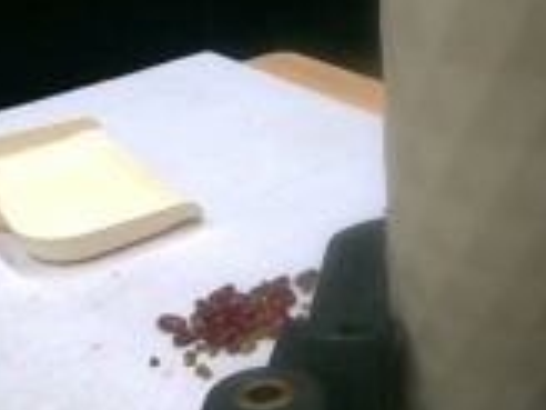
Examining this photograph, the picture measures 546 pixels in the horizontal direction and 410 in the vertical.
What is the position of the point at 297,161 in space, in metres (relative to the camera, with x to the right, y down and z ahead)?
(0.020, -0.031, 0.543)

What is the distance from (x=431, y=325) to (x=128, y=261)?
1.243 ft

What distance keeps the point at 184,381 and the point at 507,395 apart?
0.932ft

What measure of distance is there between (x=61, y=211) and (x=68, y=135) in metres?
0.11

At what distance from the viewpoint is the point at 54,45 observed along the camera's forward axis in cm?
133.0

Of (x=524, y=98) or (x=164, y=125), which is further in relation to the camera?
(x=164, y=125)

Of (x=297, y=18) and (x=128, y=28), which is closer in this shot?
(x=128, y=28)

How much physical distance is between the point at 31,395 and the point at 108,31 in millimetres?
1128

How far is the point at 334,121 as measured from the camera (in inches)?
23.77

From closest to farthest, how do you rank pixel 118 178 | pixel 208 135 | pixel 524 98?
pixel 524 98
pixel 118 178
pixel 208 135

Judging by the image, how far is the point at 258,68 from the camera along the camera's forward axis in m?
0.77

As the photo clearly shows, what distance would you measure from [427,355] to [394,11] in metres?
0.04

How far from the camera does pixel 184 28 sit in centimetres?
152.2

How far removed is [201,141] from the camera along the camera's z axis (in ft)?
1.91

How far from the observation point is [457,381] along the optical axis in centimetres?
8.0

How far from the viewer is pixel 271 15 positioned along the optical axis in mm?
1685

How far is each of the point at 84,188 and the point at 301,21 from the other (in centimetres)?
130.8

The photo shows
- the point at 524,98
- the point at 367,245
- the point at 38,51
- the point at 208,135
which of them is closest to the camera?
the point at 524,98

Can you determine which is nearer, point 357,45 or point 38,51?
point 38,51

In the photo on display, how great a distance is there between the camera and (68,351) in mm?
376

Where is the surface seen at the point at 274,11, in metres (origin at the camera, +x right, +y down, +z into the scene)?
(0.012, -0.431, 1.687)

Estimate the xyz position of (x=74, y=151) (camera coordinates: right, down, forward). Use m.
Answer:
(-0.143, -0.038, 0.579)

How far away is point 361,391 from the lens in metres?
0.08
